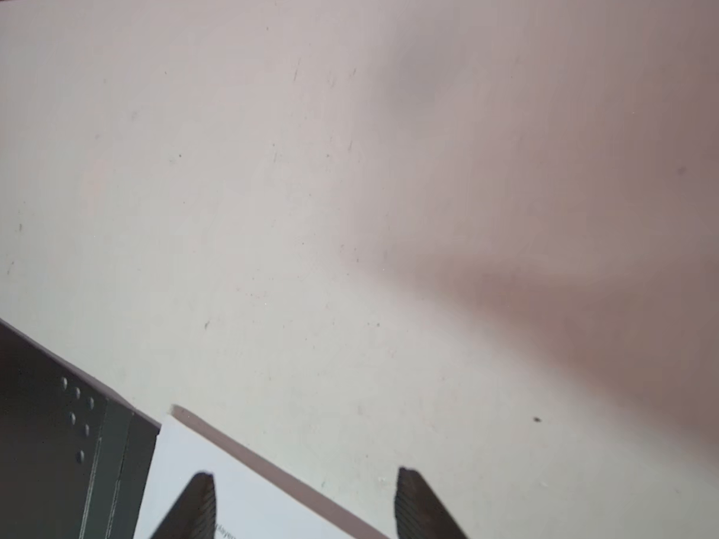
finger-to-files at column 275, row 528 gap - 83 mm.
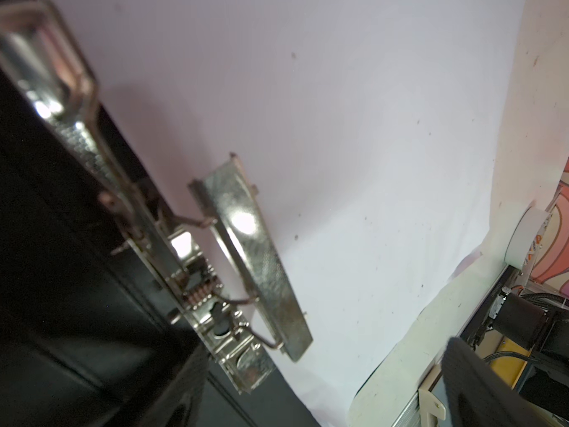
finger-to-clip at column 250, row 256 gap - 48 mm.
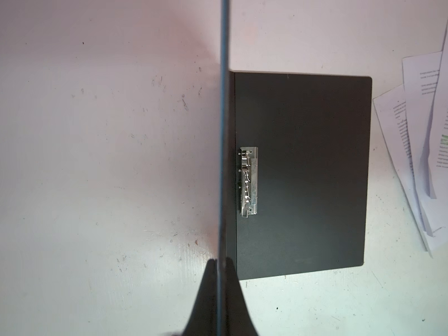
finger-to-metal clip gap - 214 mm.
